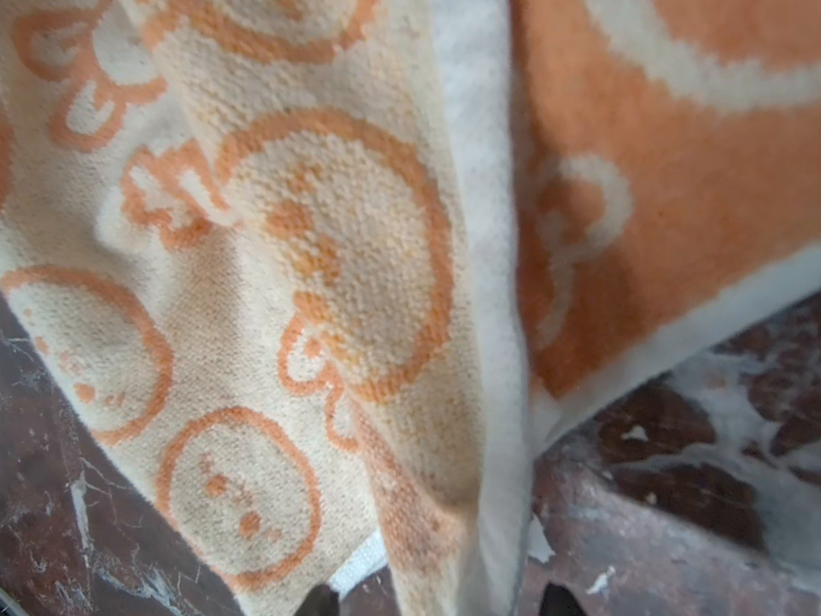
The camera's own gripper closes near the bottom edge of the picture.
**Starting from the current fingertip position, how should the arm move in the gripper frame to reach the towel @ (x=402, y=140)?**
4 millimeters to the left, 72 millimeters up and 30 millimeters forward

